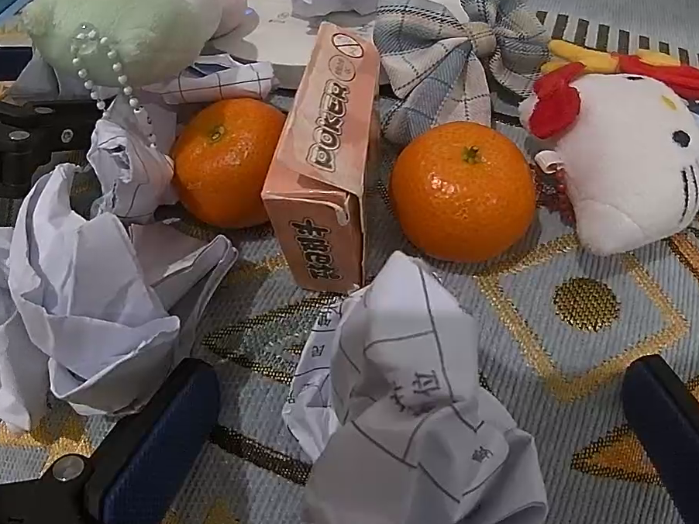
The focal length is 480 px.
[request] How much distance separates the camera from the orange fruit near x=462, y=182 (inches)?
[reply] 4.6
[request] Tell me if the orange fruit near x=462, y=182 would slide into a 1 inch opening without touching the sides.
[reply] No
